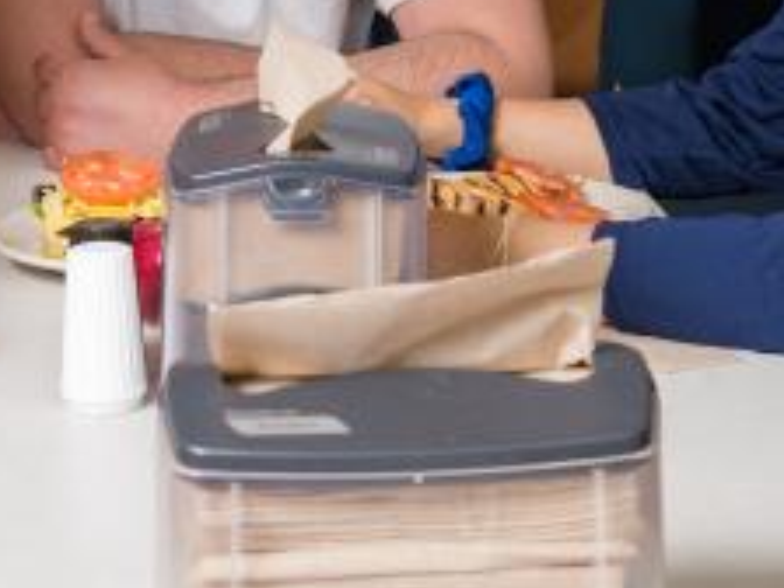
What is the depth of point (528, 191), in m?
2.023
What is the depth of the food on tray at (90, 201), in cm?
214.1
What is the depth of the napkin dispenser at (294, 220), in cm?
158.4
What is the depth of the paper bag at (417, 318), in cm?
119.0
